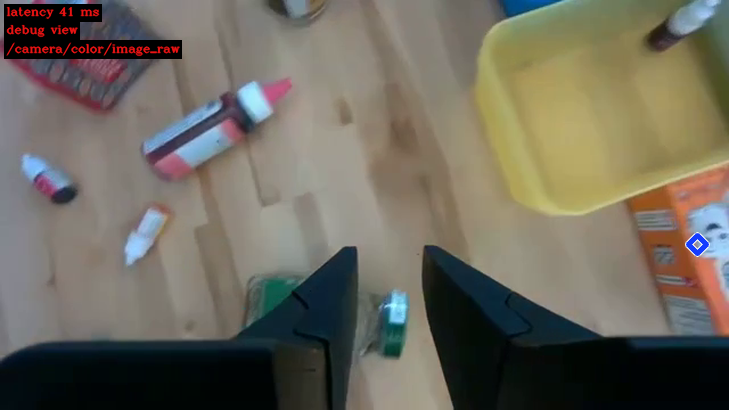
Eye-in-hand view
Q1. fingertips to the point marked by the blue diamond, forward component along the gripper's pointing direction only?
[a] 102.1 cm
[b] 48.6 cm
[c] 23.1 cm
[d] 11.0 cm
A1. d

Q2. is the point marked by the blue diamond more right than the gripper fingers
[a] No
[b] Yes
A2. b

